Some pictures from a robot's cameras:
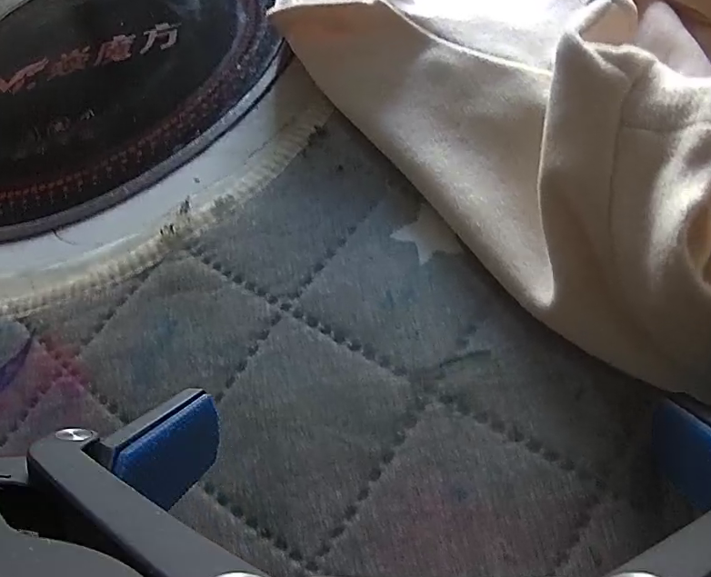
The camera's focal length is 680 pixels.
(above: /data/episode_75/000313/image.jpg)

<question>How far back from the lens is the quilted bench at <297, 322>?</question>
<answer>20.1 cm</answer>
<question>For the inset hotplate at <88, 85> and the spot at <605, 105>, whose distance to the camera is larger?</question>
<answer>the inset hotplate at <88, 85></answer>
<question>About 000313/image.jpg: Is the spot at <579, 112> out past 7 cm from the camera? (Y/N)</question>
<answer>Y</answer>
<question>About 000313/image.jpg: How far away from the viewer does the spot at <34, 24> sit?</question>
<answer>35.6 cm</answer>
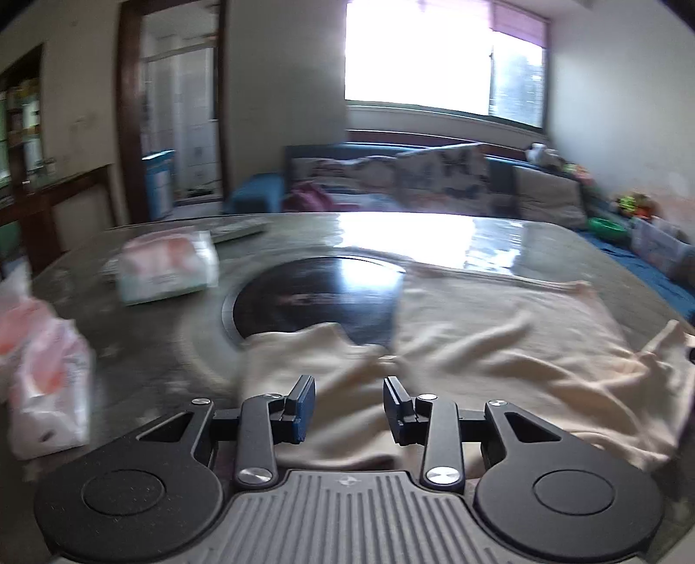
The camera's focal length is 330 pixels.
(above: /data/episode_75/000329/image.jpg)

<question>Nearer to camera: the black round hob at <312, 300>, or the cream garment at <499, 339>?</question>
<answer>the cream garment</answer>
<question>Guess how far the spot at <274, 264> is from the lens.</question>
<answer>44.0 cm</answer>
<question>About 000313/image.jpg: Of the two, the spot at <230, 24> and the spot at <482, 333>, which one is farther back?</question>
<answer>the spot at <230, 24></answer>
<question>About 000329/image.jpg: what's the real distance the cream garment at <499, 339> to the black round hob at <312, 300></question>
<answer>20.6 cm</answer>
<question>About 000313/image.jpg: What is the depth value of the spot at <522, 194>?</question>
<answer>20.3 cm</answer>
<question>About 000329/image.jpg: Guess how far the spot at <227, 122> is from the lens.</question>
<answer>171.0 cm</answer>
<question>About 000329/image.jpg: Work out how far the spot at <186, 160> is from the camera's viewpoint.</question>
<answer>358.1 cm</answer>
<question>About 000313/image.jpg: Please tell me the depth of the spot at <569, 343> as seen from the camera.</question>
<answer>17.7 cm</answer>
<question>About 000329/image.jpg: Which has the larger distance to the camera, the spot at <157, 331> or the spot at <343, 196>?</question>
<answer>the spot at <343, 196></answer>
